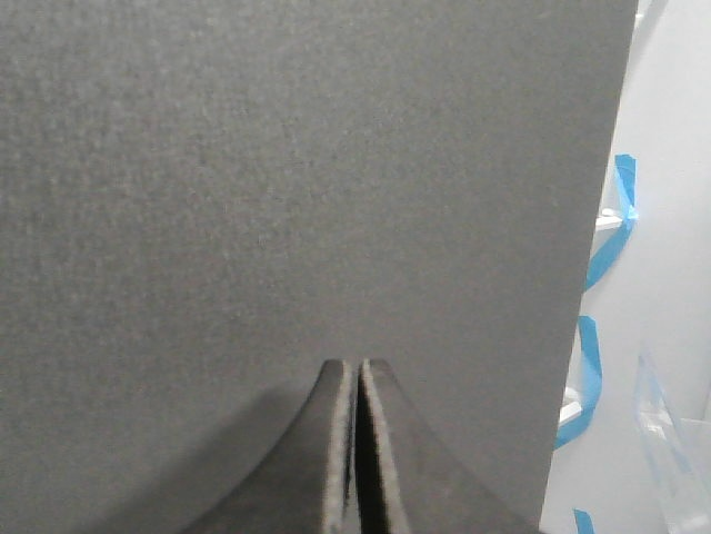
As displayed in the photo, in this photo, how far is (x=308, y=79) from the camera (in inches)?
5.10

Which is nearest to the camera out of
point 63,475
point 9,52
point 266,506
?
point 266,506

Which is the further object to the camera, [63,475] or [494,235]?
[494,235]

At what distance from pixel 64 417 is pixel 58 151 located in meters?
0.053

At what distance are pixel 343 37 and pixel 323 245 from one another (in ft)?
0.168

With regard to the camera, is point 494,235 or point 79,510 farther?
point 494,235

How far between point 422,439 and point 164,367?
0.213 ft

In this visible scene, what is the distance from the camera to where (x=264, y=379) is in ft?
0.462

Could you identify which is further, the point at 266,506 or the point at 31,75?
the point at 31,75

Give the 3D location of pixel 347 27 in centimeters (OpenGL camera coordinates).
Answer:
(-0.2, 5.2, -13.2)

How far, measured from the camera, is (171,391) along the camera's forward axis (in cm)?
12.4

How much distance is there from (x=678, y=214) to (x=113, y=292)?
0.767 meters

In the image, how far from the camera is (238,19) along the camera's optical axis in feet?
0.380

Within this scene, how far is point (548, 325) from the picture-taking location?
233 millimetres

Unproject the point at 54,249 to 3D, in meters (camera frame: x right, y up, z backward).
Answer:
(-0.056, -0.001, -0.103)

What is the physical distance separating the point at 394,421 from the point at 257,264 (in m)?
0.057

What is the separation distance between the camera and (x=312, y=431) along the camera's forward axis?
8.4 cm

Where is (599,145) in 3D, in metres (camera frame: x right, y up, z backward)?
(0.097, 0.040, -0.220)

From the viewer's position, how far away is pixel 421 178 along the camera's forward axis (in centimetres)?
16.3

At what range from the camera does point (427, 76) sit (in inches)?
6.06

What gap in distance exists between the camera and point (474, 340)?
202 mm

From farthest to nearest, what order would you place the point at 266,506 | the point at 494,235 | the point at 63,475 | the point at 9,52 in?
the point at 494,235, the point at 63,475, the point at 9,52, the point at 266,506

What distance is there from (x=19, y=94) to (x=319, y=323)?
0.280 ft
